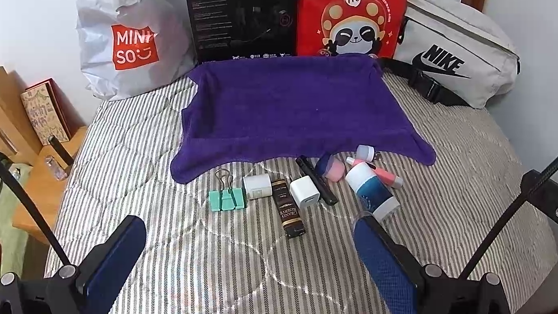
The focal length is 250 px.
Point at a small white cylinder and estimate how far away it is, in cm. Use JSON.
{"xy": [257, 186], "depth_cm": 29.3}
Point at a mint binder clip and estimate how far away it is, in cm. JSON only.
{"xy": [227, 198], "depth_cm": 29.9}
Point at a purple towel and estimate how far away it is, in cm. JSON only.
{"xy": [287, 108], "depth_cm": 40.8}
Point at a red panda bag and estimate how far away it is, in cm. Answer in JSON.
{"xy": [351, 7], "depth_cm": 39.7}
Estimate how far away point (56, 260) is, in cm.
24.9
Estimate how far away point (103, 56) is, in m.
0.384
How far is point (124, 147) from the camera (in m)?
0.386
